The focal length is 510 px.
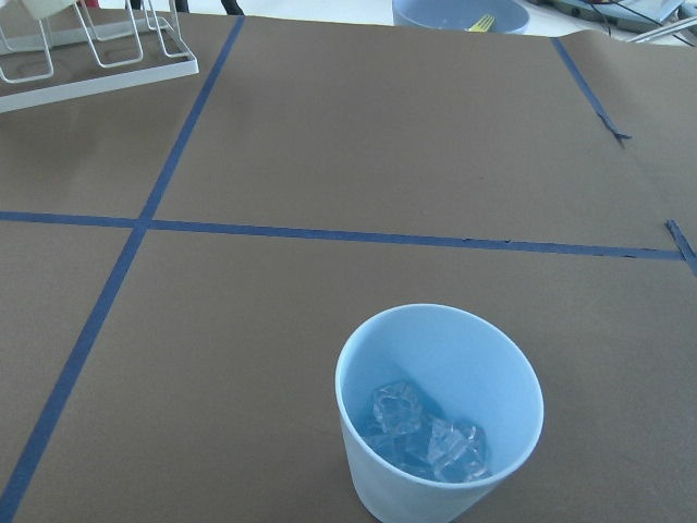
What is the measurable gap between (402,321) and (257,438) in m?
0.104

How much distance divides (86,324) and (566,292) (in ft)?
1.006

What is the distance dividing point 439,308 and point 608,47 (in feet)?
1.928

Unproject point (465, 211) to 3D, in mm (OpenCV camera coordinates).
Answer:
(91, -41, 396)

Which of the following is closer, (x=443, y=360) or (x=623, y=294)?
(x=443, y=360)

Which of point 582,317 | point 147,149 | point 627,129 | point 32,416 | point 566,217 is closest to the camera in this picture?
point 32,416

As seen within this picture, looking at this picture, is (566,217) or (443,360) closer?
(443,360)

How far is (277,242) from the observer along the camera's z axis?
0.360m

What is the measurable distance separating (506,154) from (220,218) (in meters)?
0.259

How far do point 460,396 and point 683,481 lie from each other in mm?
128

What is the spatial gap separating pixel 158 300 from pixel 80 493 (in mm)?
118

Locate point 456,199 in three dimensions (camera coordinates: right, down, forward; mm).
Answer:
(86, -52, 405)

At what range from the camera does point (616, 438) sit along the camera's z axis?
26.9cm

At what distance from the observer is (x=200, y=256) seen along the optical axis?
1.139 feet

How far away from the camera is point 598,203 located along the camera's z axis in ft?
1.354

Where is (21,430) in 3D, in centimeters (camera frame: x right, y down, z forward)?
(-16.6, 8.4, 25.5)

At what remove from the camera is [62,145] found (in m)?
0.430

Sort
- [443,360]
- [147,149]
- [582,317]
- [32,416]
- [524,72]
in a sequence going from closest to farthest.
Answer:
[443,360]
[32,416]
[582,317]
[147,149]
[524,72]

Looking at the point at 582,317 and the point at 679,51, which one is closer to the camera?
the point at 582,317

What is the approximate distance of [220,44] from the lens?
585 millimetres

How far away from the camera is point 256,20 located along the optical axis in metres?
0.638

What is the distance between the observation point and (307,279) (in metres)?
0.337

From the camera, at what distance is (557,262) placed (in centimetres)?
36.1
